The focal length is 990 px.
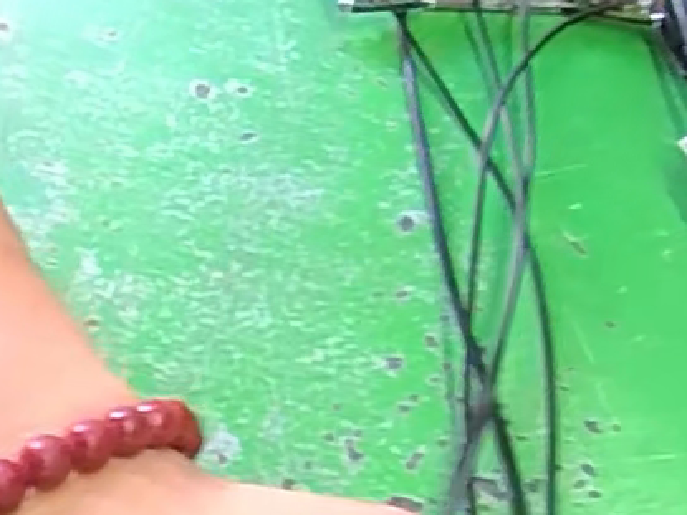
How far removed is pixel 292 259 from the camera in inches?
10.39

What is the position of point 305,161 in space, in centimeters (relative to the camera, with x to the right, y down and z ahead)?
(-1.1, -2.7, 27.9)

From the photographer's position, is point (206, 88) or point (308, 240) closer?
point (308, 240)

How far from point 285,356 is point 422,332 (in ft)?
0.115

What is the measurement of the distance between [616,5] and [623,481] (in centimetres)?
14.0

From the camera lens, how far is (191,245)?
0.267 meters

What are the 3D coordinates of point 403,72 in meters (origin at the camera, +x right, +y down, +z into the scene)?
(0.018, -0.056, 0.296)

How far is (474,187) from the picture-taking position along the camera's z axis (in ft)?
0.879

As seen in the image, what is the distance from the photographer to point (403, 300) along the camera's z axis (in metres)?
0.256

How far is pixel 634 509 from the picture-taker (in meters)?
0.227

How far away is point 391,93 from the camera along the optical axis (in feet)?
0.958

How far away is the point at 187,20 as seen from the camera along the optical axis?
0.310 metres

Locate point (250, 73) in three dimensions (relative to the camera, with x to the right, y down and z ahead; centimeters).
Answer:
(-2.8, -5.6, 29.7)

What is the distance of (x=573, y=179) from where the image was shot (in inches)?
10.73

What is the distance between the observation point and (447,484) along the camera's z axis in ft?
0.755

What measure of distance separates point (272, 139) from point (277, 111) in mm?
11

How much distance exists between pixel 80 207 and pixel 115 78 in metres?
0.048

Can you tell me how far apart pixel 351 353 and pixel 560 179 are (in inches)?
3.02

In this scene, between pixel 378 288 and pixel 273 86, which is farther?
pixel 273 86

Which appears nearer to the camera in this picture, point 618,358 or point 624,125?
point 618,358

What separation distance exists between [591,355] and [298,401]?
7.2 centimetres
